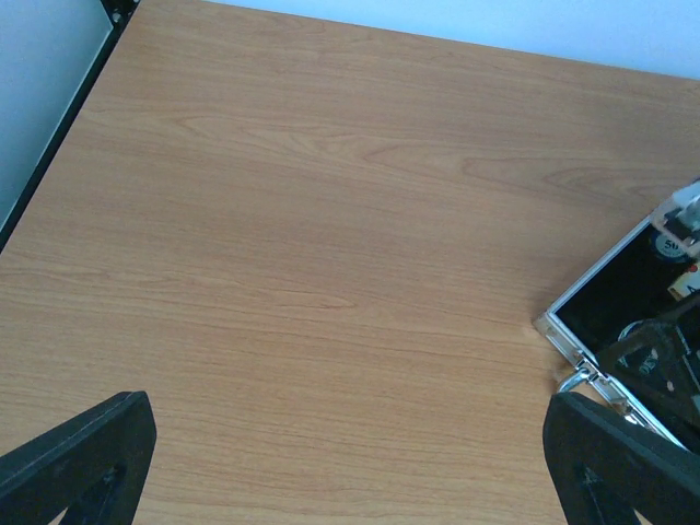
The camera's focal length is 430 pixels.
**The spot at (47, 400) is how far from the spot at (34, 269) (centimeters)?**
~12.0 centimetres.

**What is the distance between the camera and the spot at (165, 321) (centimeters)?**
~36.7 centimetres.

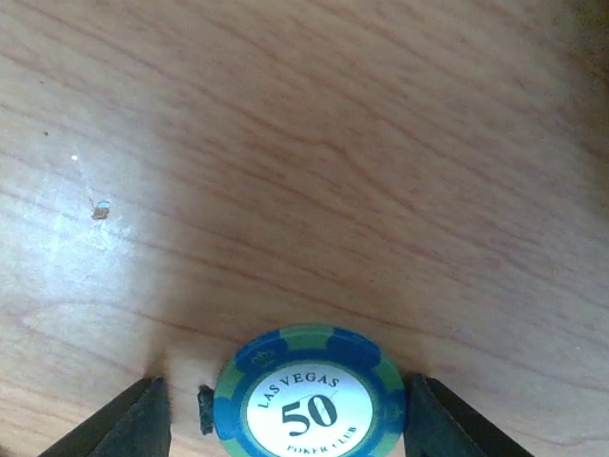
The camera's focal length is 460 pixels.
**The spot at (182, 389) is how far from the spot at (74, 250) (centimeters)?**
~3.6 centimetres.

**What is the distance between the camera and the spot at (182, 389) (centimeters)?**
~9.3 centimetres.

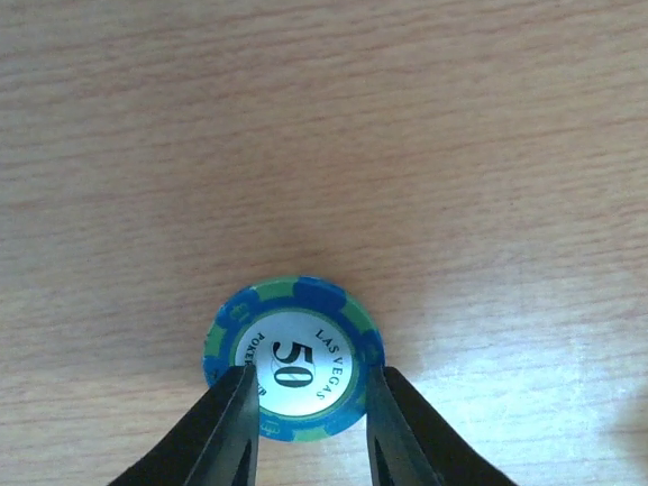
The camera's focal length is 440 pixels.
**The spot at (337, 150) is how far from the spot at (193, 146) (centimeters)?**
~2.8 centimetres.

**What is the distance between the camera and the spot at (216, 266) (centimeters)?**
~9.3 centimetres.

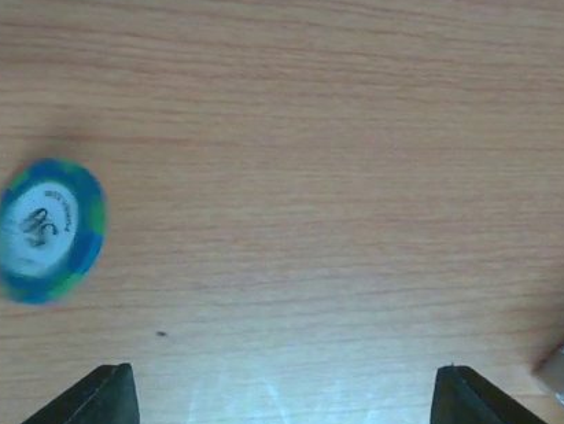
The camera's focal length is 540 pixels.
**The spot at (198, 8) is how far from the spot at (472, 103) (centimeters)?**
~9.5 centimetres.

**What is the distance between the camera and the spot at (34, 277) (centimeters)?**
~15.3 centimetres.

